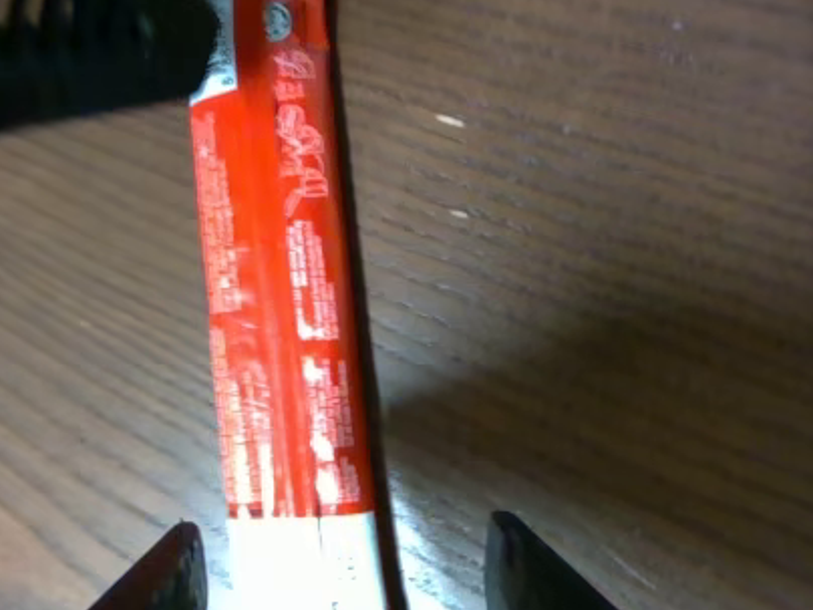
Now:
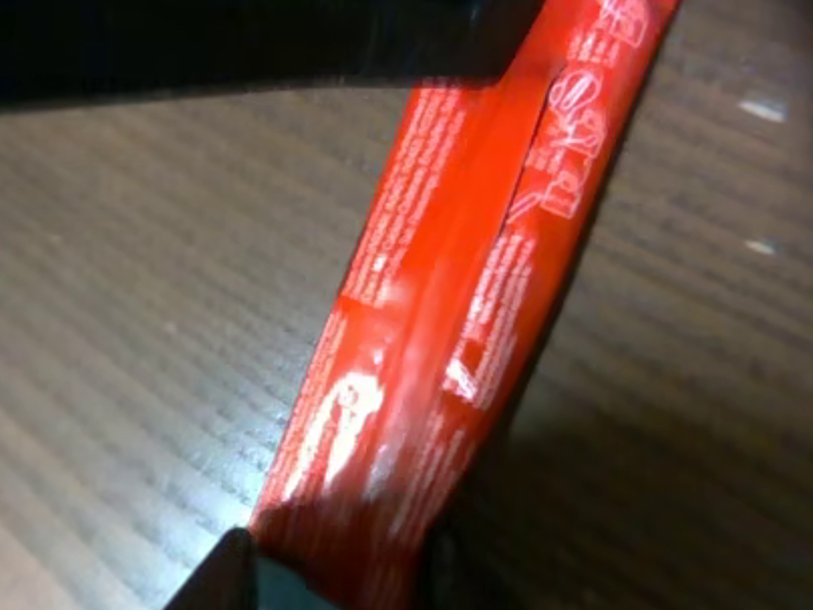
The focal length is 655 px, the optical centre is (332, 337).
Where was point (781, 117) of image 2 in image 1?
[462, 123]
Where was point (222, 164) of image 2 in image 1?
[108, 199]
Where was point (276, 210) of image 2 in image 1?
[149, 228]
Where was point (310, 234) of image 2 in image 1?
[173, 242]
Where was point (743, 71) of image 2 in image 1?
[436, 95]
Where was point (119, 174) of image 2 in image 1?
[37, 215]
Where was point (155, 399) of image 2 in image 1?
[81, 378]
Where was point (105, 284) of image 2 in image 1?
[36, 298]
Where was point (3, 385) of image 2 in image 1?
out of view
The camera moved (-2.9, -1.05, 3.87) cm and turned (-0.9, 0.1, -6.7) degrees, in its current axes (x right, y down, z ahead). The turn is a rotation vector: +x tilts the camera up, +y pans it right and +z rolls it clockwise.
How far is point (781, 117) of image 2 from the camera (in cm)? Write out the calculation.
Same point in image 1: (462, 123)
Lens distortion: small
With the camera's turn undone = (462, 123) rotated by (0.9, -0.1, 6.7) degrees = (486, 128)
Disparity in x = 486 - 781 = -295 px
Pixels from centre = 486 - 332 = 154 px
Depth = (focal length × move right - pixels from centre × move ahead) / disparity = (655 × (-2.9) - 154 × 3.87) / (-295) = (-1899.5 - 595.98) / (-295) = -2495.48 / (-295) = 8.5 cm
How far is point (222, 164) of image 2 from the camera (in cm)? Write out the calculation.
Same point in image 1: (108, 199)
Lens distortion: small
With the camera's turn undone = (108, 199) rotated by (0.9, -0.1, 6.7) degrees = (124, 163)
Disparity in x = 124 - 222 = -98 px
Pixels from centre = 124 - 332 = -208 px
Depth = (focal length × move right - pixels from centre × move ahead) / disparity = (655 × (-2.9) - (-208) × 3.87) / (-98) = (-1899.5 - (-804.96)) / (-98) = -1094.54 / (-98) = 11.2 cm
